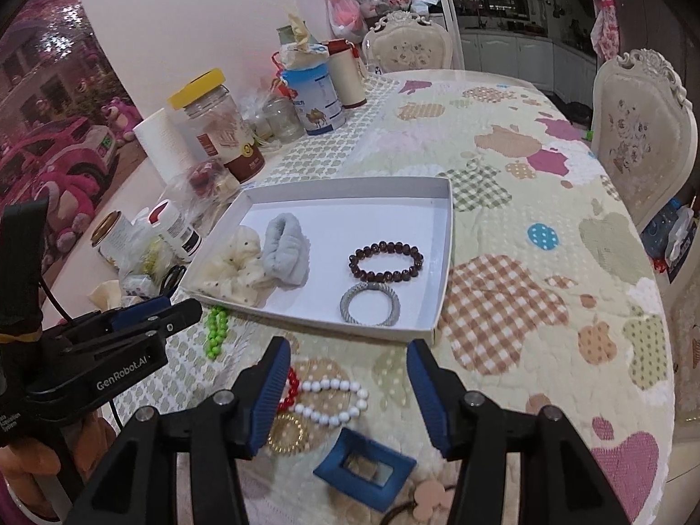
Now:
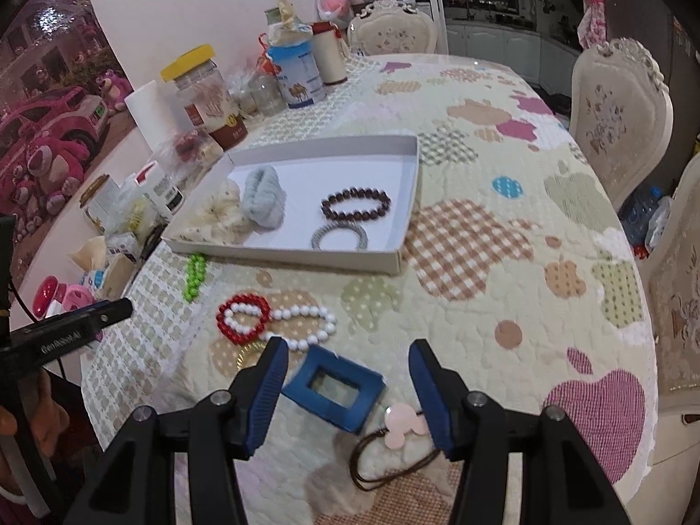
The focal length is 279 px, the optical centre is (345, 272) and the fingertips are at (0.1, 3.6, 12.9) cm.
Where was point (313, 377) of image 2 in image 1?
[347, 458]
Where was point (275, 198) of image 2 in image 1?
[299, 253]
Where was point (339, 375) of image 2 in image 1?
[373, 458]
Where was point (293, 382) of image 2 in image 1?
[327, 458]
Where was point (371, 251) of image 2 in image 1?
[406, 328]
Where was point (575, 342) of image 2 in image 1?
[601, 409]
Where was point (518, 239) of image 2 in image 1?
[553, 301]
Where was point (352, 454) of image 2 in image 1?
[381, 522]
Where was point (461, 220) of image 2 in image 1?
[497, 281]
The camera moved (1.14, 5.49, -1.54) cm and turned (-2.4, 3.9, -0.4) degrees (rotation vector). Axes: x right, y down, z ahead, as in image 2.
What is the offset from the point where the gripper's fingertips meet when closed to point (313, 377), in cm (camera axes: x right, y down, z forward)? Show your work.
Match in image 1: (347, 458)
Lens distortion: too large to triangulate
Depth ≈ 20.1 cm
Right of the camera ≈ -2.4 cm
Down from the camera ≈ 8.0 cm
Offset = (right, down, depth) − fingertips = (-2.4, 8.0, 20.1) − (0.1, 3.6, 12.9) = (-2.5, 4.4, 7.2) cm
Between the fingers? no
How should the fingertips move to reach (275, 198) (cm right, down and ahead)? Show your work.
Match in image 1: (299, 253)
Lens distortion: too large to triangulate
Depth ≈ 32.1 cm
Right of the camera ≈ -8.4 cm
Down from the camera ≈ -9.0 cm
Offset = (right, down, depth) − fingertips = (-8.4, -9.0, 32.1) − (0.1, 3.6, 12.9) = (-8.5, -12.6, 19.2) cm
Between the fingers? no
